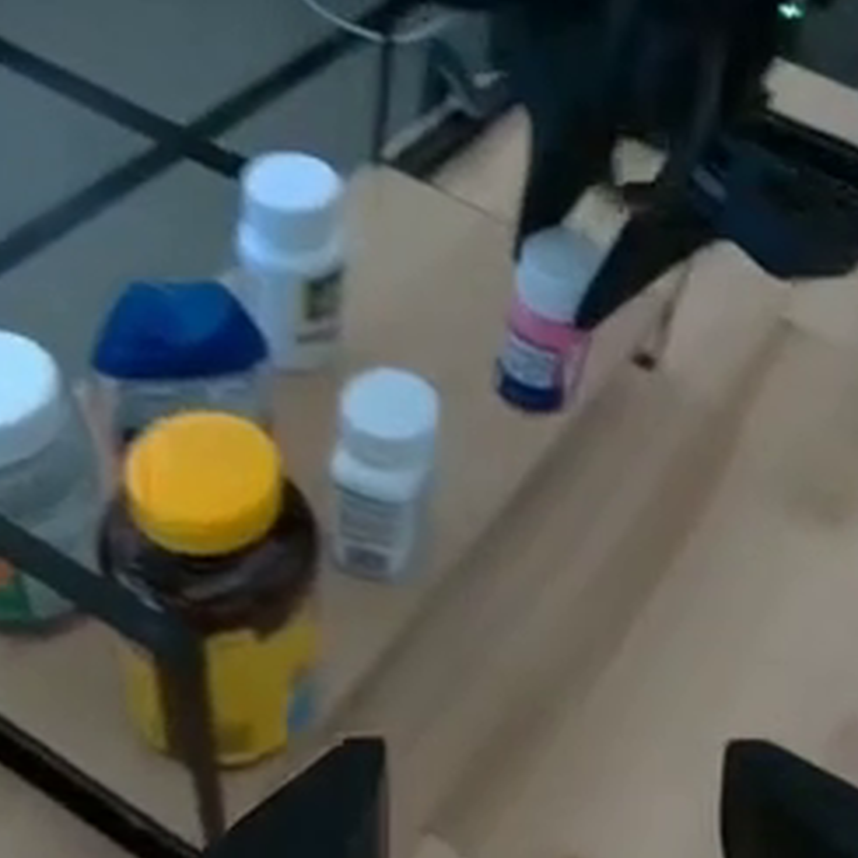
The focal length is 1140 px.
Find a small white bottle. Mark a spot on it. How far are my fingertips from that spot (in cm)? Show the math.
Where the fingertips would meet: at (568, 800), depth ≈ 11.0 cm
Small white bottle: at (390, 400), depth ≈ 44.7 cm
Forward = object depth − fingertip depth = 44.7 − 11.0 = 33.7 cm
Right of the fingertips ≈ -3.9 cm
Down from the fingertips ≈ -9.8 cm
Straight-line distance = √(forward² + right² + down²) = √(33.7² + (-3.9)² + (-9.8)²) = 35.3 cm
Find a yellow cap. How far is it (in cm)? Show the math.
Location: (201, 474)
Edges: (124, 485), (281, 485)
Size in pixels = 281 − 124 = 157 px
True size ≈ 4.7 cm
Depth = focal length × true size ÷ size in pixels = 1140 × 4.7 ÷ 157 = 34.1 cm
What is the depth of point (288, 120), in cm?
232.2
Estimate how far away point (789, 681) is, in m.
0.546
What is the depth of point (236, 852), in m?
0.079
